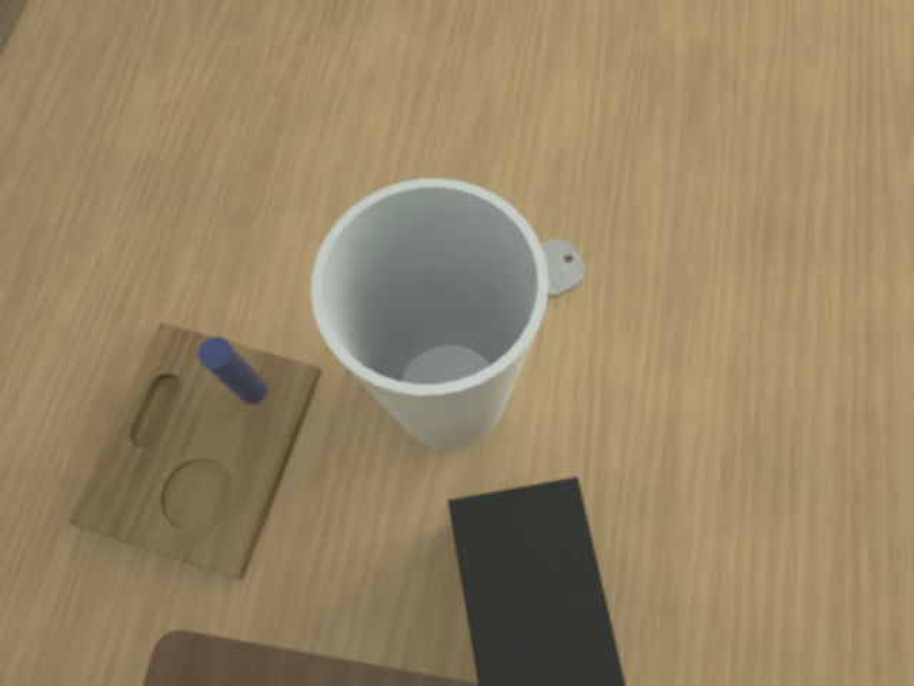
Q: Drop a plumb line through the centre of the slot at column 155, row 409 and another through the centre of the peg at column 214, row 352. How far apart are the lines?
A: 1.6 inches
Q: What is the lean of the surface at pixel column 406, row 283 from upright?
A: 5°
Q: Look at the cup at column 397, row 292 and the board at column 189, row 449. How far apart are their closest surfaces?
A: 1.3 inches
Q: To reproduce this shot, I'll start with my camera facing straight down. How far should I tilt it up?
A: 20°
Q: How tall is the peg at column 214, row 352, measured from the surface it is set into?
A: 1.9 inches
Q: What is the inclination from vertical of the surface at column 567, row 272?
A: 90°
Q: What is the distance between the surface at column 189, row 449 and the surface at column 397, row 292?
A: 4.5 inches
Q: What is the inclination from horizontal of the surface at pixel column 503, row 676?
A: 0°
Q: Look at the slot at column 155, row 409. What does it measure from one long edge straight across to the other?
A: 0.6 inches
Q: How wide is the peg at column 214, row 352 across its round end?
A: 0.5 inches
